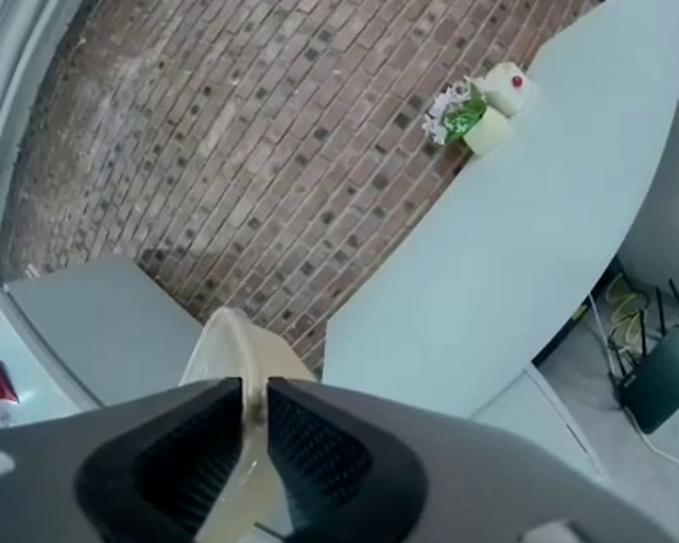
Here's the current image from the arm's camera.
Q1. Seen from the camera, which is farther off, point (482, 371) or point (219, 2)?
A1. point (219, 2)

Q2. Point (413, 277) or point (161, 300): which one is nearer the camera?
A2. point (413, 277)

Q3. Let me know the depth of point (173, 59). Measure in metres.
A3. 0.625

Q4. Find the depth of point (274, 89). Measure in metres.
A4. 0.684

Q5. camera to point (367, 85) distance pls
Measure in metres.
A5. 0.695

